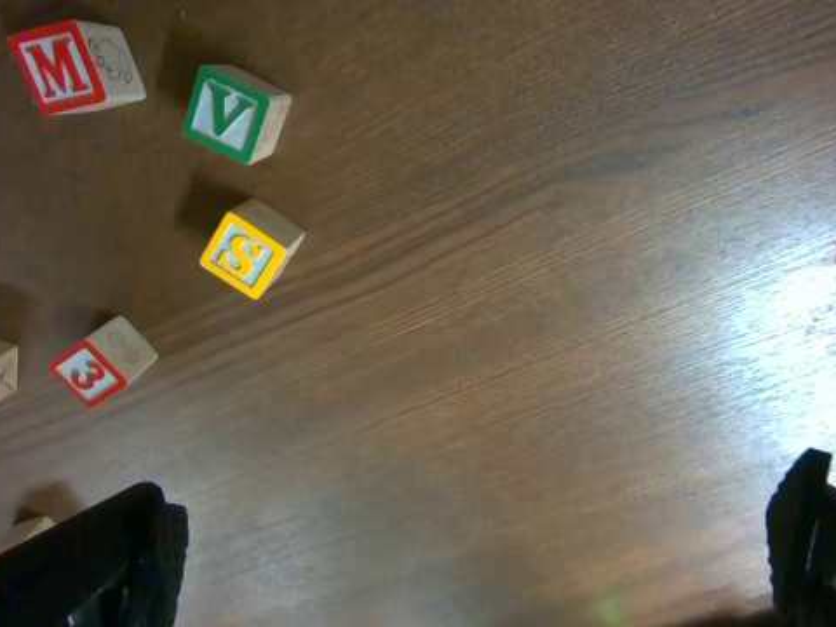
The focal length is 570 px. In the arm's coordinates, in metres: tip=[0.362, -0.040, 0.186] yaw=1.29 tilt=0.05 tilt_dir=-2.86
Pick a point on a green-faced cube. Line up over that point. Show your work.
Green-faced cube: pixel (237, 105)
Where the gripper would land: (460, 233)
Gap right in the picture: about -0.089 m
Gap up in the picture: about 0.060 m
Picture right, in the arm's axes = (cos(yaw), sin(yaw)) = (cos(1.29), sin(1.29)) = (0.277, 0.961)
Picture up, in the arm's axes = (-sin(yaw), cos(yaw)) = (-0.961, 0.277)
Move = gap right * picture right + gap up * picture up = -0.089 * (0.277, 0.961) + 0.060 * (-0.961, 0.277) = (-0.082, -0.069) m
Goal = tip + move = (0.362, -0.040) + (-0.082, -0.069) = (0.280, -0.109) m
Distance to move = sqrt((-0.082)^2 + (-0.069)^2) = 0.107 m
Lined up already (within 0.02 m)? 0.107 >= 0.02, so no
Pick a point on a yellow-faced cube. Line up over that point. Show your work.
Yellow-faced cube: pixel (256, 237)
Where the gripper would land: (460, 233)
Gap right in the picture: about -0.089 m
Gap up in the picture: about 0.005 m
Picture right, in the arm's axes = (cos(yaw), sin(yaw)) = (cos(1.29), sin(1.29)) = (0.277, 0.961)
Picture up, in the arm's axes = (-sin(yaw), cos(yaw)) = (-0.961, 0.277)
Move = gap right * picture right + gap up * picture up = -0.089 * (0.277, 0.961) + 0.005 * (-0.961, 0.277) = (-0.029, -0.084) m
Goal = tip + move = (0.362, -0.040) + (-0.029, -0.084) = (0.333, -0.124) m
Distance to move = sqrt((-0.029)^2 + (-0.084)^2) = 0.089 m
Lined up already (within 0.02 m)? 0.089 >= 0.02, so no
